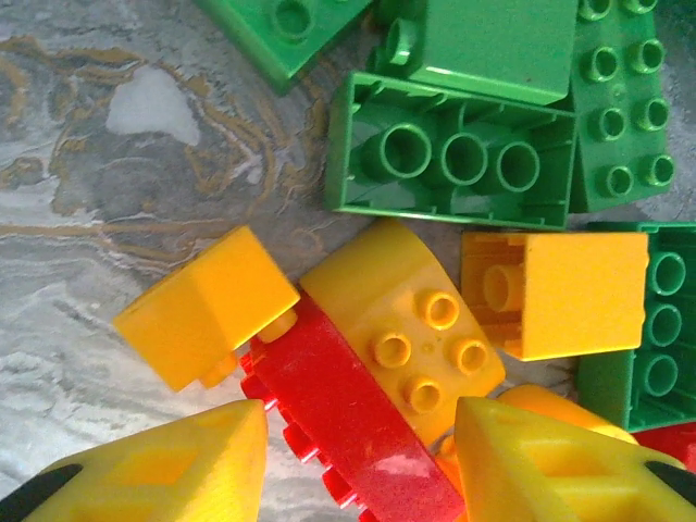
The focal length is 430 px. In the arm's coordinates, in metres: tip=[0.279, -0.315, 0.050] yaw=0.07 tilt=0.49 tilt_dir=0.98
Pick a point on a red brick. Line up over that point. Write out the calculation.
Red brick: at (348, 424)
Going straight down, the gripper lands at: (354, 415)
Error right in the picture ≈ -0.001 m
Error up in the picture ≈ -0.003 m
Picture right, in the arm's axes = (cos(yaw), sin(yaw)) = (cos(0.07), sin(0.07)) = (0.998, 0.070)
Picture up, in the arm's axes = (-sin(yaw), cos(yaw)) = (-0.070, 0.998)
Move = error right * picture right + error up * picture up = -0.001 * (0.998, 0.070) + (-0.003) * (-0.070, 0.998) = (-0.001, -0.003) m
Target = tip + move = (0.279, -0.315) + (-0.001, -0.003) = (0.278, -0.318) m
Length of the move = sqrt((-0.001)^2 + (-0.003)^2) = 0.003 m
Lined up before the move (within 0.02 m)? 0.003 < 0.02, so yes
